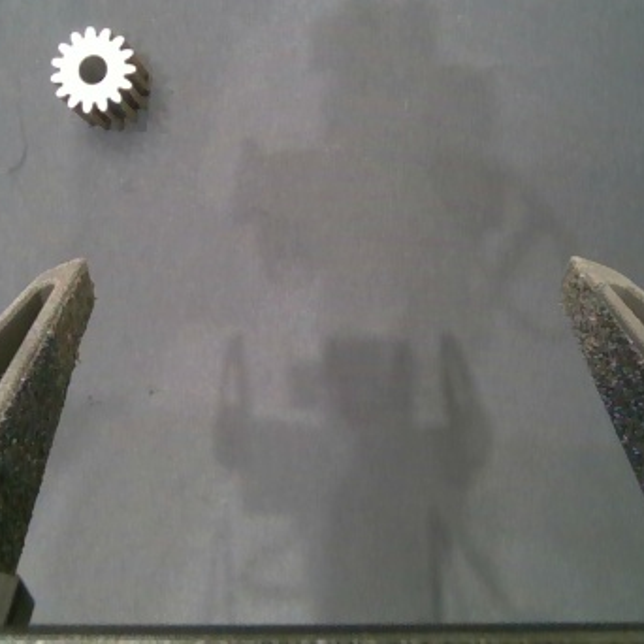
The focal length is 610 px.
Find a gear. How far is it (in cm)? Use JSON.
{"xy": [100, 78], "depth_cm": 30.3}
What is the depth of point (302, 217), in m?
0.305
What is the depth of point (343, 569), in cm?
29.7
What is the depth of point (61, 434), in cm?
31.4
